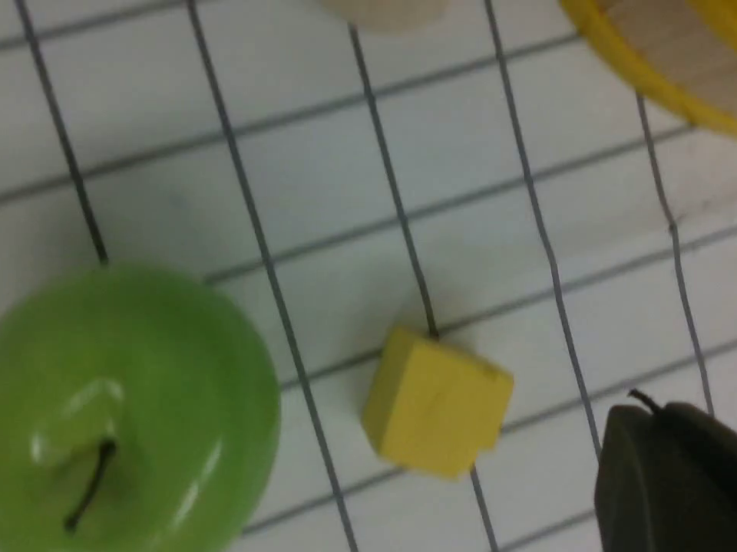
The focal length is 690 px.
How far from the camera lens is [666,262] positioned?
253mm

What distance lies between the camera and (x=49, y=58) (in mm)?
212

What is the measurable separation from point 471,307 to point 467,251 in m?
0.02

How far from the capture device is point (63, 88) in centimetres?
21.3

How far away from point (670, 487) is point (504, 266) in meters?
0.15

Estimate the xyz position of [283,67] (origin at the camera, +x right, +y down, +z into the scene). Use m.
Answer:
(-0.027, -0.067, 0.224)

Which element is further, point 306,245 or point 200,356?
point 306,245

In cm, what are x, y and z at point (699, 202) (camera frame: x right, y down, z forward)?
(12.2, -2.7, 25.4)

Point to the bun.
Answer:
(381, 10)

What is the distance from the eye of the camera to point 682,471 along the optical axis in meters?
0.09

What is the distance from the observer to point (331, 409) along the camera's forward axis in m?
0.24

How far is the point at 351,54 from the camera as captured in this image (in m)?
0.23

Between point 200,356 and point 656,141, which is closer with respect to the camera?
point 200,356

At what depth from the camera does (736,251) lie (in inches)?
10.11

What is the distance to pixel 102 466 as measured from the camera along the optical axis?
15.8cm

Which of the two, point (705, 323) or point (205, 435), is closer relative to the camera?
point (205, 435)

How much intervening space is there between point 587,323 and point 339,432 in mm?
97
